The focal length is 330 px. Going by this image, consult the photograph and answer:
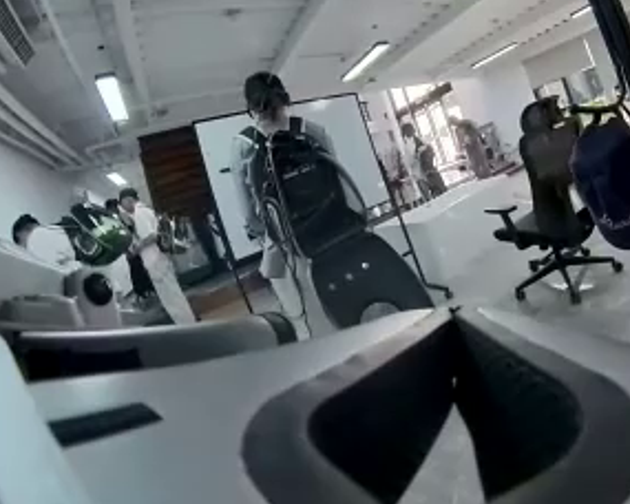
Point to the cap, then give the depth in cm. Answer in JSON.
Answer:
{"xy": [615, 180], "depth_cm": 39.8}

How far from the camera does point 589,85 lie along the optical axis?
9.485ft

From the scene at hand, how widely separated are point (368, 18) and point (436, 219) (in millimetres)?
2707

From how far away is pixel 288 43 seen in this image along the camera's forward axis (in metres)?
3.607

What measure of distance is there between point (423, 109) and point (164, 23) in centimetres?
313.8

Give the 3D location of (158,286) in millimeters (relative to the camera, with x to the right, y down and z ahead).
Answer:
(-1664, 404, 3809)

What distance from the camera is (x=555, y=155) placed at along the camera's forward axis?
1351mm

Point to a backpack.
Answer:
(286, 191)

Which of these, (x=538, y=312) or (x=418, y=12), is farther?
(x=418, y=12)

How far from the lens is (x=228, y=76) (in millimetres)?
4402

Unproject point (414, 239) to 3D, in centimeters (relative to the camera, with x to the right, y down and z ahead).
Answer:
(80.5, -8.0, 273.7)

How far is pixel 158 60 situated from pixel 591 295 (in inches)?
178.54

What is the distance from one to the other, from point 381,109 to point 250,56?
1853mm

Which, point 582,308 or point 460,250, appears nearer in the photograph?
point 582,308

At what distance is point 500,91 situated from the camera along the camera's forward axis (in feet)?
11.601

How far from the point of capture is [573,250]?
70.94 inches

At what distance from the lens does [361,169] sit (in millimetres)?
2537

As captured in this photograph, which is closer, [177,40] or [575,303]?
[575,303]

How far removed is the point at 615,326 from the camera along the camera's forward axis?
1203mm
